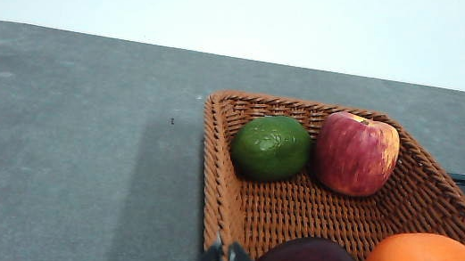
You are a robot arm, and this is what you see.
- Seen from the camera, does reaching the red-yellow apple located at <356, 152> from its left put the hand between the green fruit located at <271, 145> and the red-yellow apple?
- Yes
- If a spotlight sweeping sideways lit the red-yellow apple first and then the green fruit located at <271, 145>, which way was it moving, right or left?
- Left
